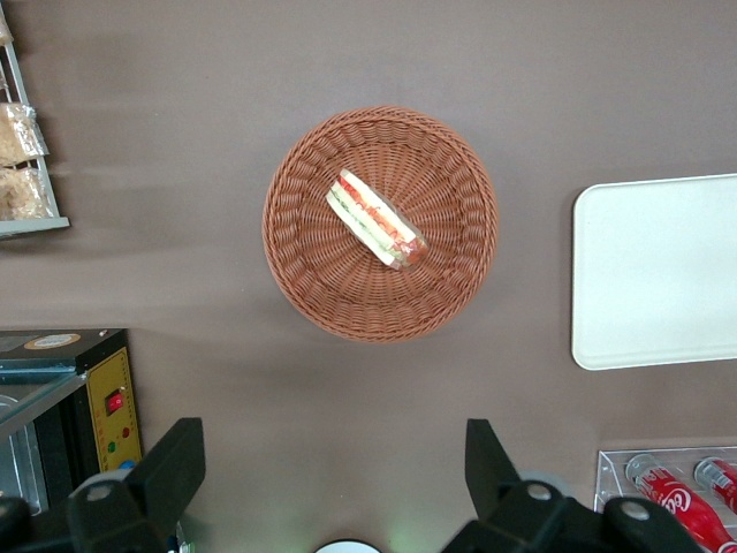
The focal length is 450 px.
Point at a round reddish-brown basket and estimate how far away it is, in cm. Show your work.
Pixel: (299, 265)
Edge pixels: (297, 308), (464, 141)
Apparent size = √((464 − 297)² + (308 − 141)²) = 236 px
Physical size ≈ 29.2 cm
Distance from the camera = focal length × physical size ÷ apparent size = 450 × 29.2 ÷ 236 = 55.7 cm
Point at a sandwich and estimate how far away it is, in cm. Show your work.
Pixel: (374, 219)
Edge pixels: (335, 182), (415, 262)
Apparent size = √((415 − 335)² + (262 − 182)²) = 113 px
Physical size ≈ 13.4 cm
Distance from the camera = focal length × physical size ÷ apparent size = 450 × 13.4 ÷ 113 = 53.4 cm
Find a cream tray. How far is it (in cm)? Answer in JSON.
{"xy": [655, 270], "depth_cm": 62.3}
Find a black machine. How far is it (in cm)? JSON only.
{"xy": [69, 391], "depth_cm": 50.8}
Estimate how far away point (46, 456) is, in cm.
52.3
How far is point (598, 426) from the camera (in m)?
0.673
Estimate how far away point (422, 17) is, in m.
0.558
